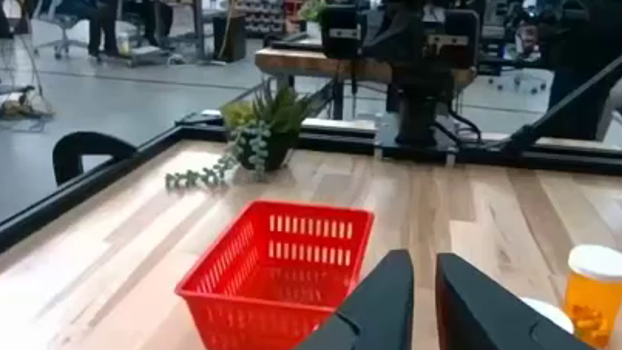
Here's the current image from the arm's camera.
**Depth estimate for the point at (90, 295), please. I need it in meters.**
I'd say 0.423 m.

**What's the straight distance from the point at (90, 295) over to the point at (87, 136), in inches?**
Looks like 12.1 in.

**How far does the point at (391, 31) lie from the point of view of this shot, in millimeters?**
Close to 533 mm.

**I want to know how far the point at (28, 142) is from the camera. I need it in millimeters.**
3706 mm, roughly.

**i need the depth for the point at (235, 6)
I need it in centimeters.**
Somewhere near 456.0 cm.

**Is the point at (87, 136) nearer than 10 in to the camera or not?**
No.

